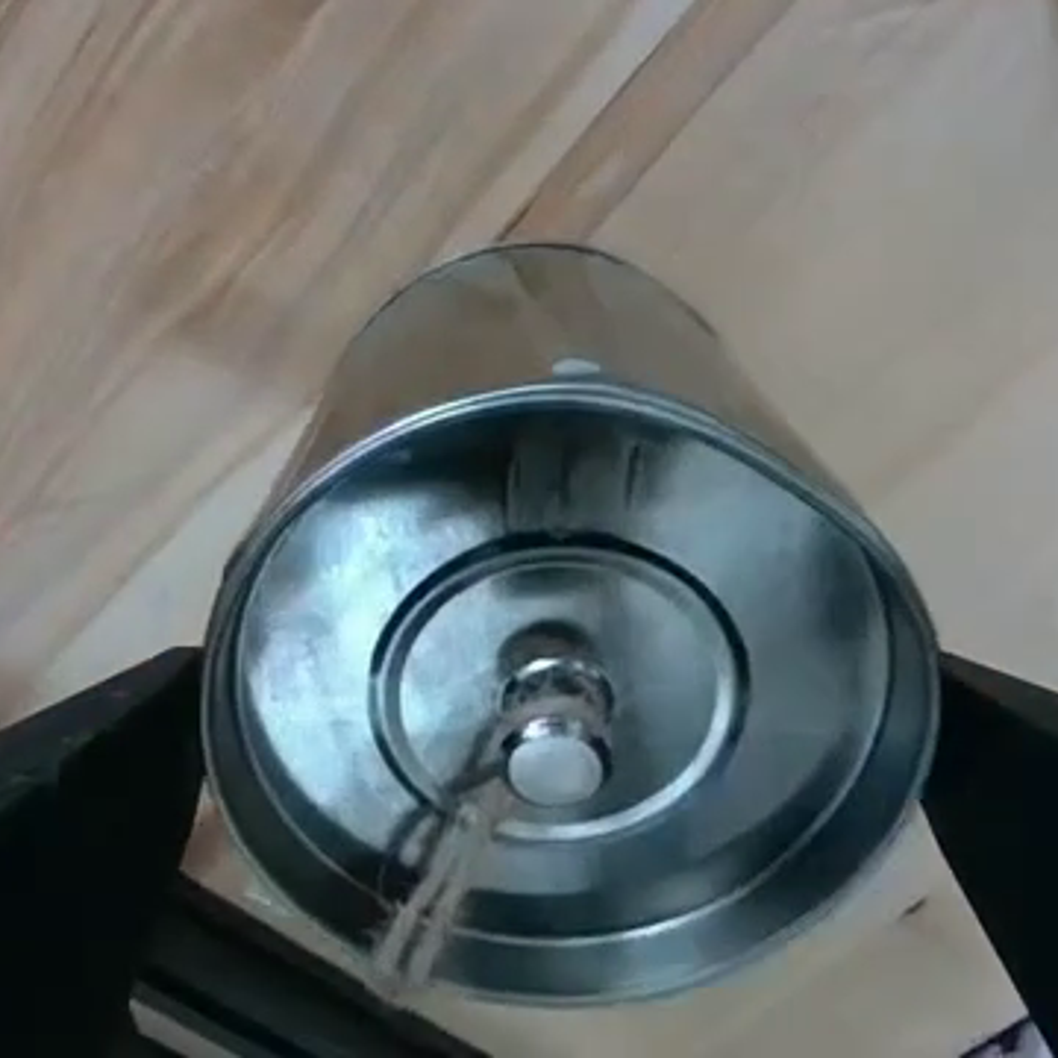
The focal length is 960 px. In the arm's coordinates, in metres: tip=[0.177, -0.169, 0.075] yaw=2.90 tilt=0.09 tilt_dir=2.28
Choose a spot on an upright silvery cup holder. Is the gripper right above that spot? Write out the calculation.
Upright silvery cup holder: at (565, 733)
Going straight down, the gripper lands at: (552, 705)
Gap right in the image ≈ -0.001 m
Gap up in the image ≈ 0.006 m, ignoring height (the point only appears below the landing spot because of the viewpoint)
Image right, in the arm's axes = (cos(yaw), sin(yaw)) = (cos(2.90), sin(2.90)) = (-0.971, 0.239)
Image up, in the arm's axes = (-sin(yaw), cos(yaw)) = (-0.239, -0.971)
Move = gap right × image right + gap up × image up = -0.001 × (-0.971, 0.239) + 0.006 × (-0.239, -0.971) = (0.000, -0.006) m
New position = tip + move = (0.177, -0.169) + (0.000, -0.006) = (0.177, -0.175) m
Length of the move = √(0.000² + (-0.006)²) = 0.006 m
Lined up (within 0.02 m)? 0.006 < 0.02, so yes
